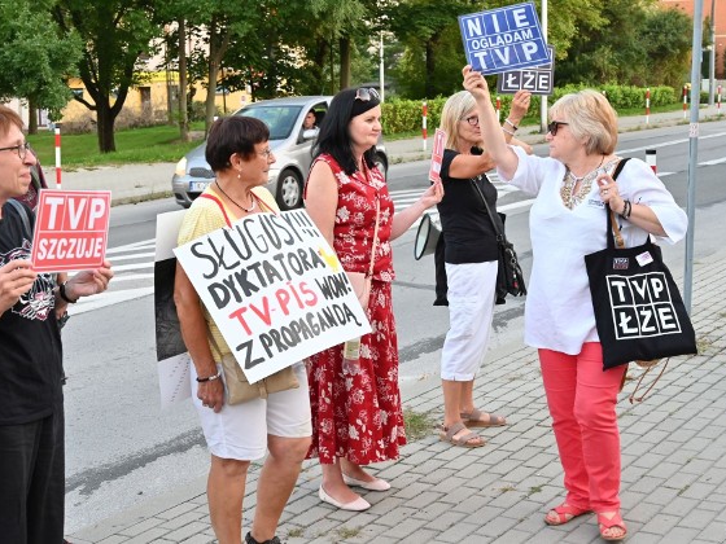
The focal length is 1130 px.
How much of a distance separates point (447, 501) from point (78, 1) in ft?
93.2

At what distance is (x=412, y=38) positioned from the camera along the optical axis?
137 ft

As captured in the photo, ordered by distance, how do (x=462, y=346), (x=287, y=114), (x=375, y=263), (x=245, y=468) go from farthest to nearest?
1. (x=287, y=114)
2. (x=462, y=346)
3. (x=375, y=263)
4. (x=245, y=468)

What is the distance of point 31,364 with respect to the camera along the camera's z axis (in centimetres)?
353

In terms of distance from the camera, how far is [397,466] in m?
5.78

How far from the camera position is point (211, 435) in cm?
426

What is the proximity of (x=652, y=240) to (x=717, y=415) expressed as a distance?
2035 millimetres

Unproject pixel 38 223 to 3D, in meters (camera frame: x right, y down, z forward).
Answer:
(-0.96, -0.14, 3.34)

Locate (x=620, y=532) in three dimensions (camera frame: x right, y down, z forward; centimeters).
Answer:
(107, 108, 469)

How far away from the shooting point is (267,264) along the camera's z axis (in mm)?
4196

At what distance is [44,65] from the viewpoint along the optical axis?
24056 mm

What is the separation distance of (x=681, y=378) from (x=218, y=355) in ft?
13.3

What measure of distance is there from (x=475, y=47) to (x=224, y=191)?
2381 mm

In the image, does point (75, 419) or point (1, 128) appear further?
point (75, 419)

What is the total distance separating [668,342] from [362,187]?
1491 mm

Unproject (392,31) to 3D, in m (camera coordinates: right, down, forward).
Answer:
(1.01, -8.33, 39.11)

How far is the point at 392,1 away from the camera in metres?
39.4

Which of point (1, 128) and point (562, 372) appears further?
point (562, 372)

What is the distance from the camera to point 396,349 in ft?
17.7

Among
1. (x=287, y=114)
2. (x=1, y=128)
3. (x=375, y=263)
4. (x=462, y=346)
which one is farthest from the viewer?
(x=287, y=114)

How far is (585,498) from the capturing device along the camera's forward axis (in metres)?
5.01

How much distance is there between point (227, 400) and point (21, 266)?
1.16 meters

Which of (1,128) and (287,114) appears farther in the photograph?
(287,114)
